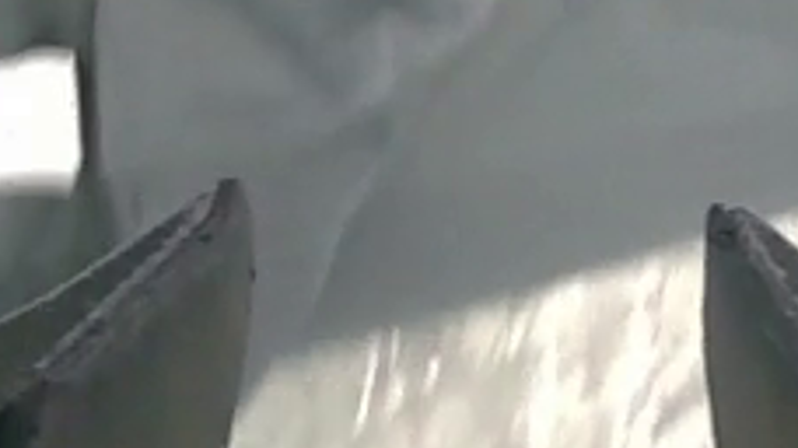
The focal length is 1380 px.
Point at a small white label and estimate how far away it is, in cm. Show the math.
Location: (1, 127)
Endpoints: (1, 61), (1, 190)
Apparent size = 190 - 61 = 129 px
Actual size ≈ 2.8 cm
Depth = focal length · actual size / apparent size = 1380 · 2.8 / 129 = 30.0 cm
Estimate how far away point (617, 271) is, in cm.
38.8
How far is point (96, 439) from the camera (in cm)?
9.8
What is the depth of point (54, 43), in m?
0.304
